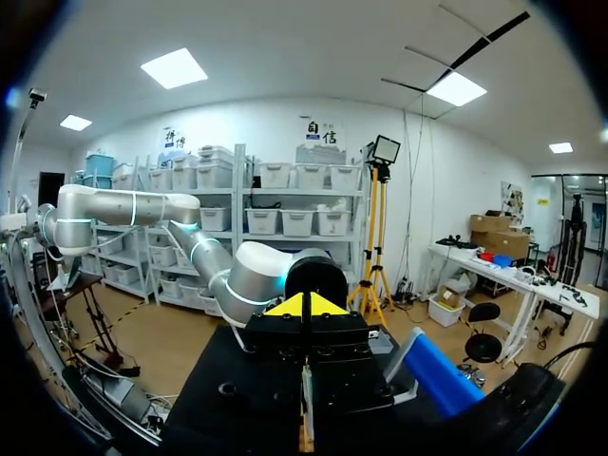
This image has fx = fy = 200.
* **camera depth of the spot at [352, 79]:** 175.7 cm
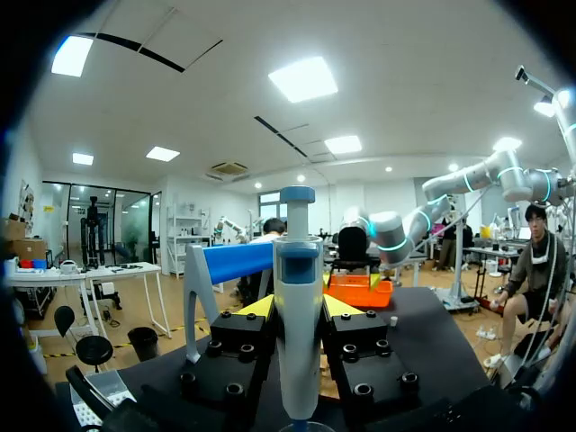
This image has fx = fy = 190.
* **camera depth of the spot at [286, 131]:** 280.9 cm
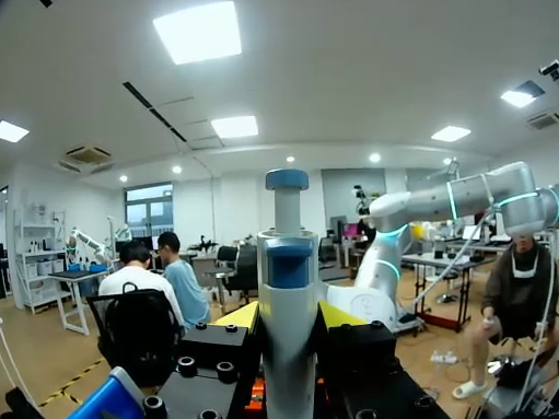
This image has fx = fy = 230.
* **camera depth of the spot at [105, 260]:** 205.7 cm
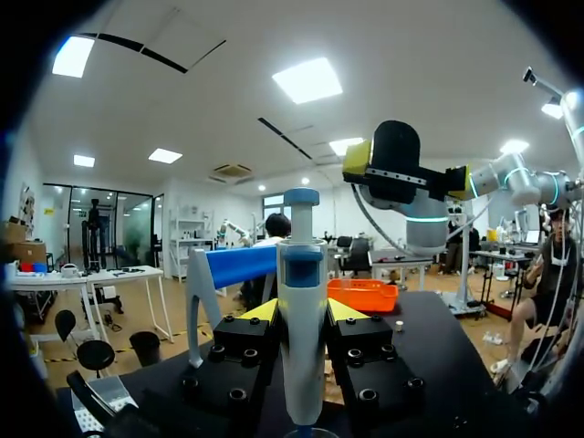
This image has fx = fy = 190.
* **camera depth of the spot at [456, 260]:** 356.0 cm
